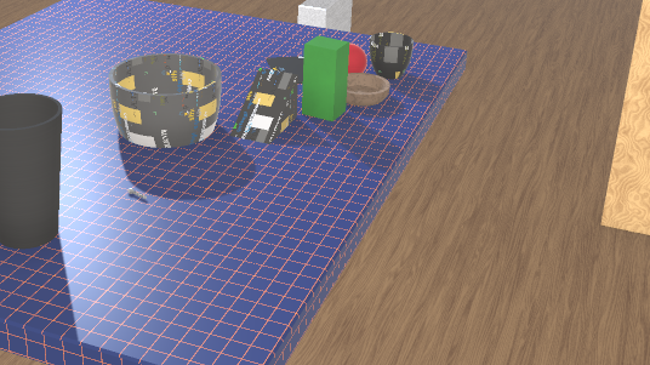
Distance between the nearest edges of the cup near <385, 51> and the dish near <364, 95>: 27mm
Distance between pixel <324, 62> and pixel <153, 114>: 192mm
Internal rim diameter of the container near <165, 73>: 108mm
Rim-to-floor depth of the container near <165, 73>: 56mm
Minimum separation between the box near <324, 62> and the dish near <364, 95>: 14mm
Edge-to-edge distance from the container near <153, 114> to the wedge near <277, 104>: 19mm
